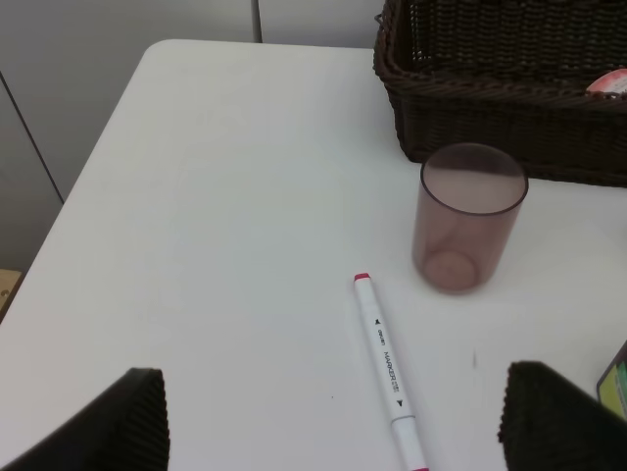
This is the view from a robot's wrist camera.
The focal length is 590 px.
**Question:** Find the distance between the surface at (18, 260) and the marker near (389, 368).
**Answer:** I'd say 90.3 centimetres.

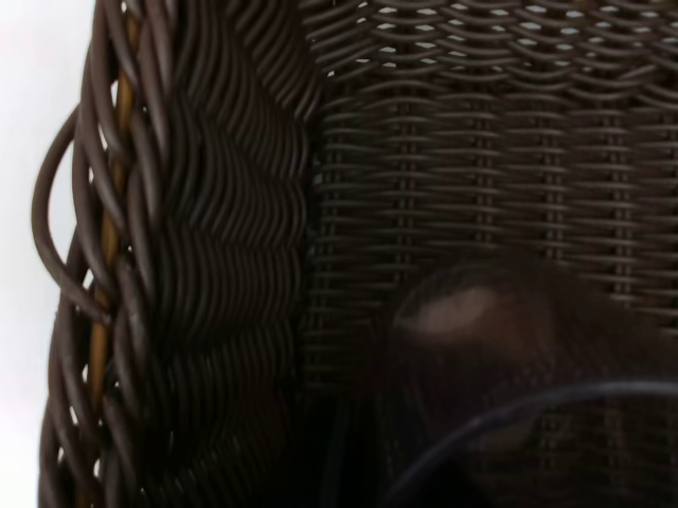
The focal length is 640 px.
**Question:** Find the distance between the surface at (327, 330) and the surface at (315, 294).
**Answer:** I'd say 1.1 centimetres.

